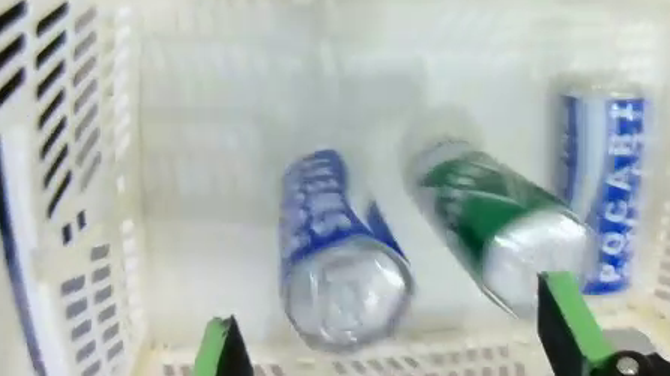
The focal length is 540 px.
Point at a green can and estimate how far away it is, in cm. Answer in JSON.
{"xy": [510, 232], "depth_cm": 20.4}
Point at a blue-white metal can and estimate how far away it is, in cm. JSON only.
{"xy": [343, 270], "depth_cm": 18.8}
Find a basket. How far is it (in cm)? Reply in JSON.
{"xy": [108, 14], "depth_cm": 25.3}
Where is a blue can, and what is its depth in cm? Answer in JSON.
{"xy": [604, 113], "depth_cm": 29.4}
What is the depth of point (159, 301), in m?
0.325
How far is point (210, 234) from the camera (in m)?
0.322
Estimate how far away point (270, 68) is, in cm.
30.6
